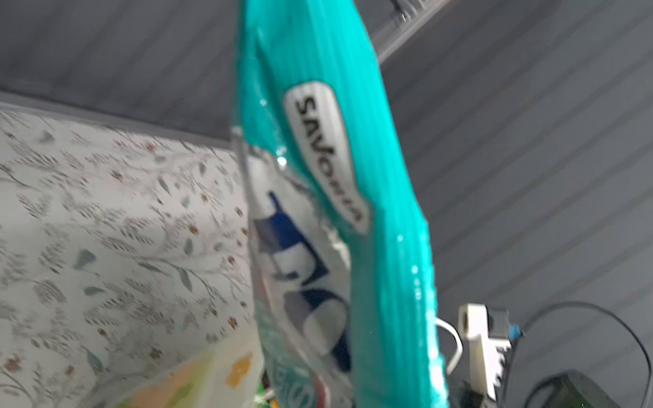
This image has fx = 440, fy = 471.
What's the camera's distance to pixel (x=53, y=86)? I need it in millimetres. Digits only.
677
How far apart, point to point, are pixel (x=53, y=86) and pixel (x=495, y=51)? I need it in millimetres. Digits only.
700
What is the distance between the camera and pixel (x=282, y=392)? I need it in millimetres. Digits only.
117
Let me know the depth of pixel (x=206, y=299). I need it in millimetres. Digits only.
675
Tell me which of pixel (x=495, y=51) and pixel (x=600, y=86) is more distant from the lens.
pixel (x=495, y=51)
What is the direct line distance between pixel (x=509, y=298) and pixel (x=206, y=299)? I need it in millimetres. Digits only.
492
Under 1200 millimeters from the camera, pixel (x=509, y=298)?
Yes.
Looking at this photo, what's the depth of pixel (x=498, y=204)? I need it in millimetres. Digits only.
747
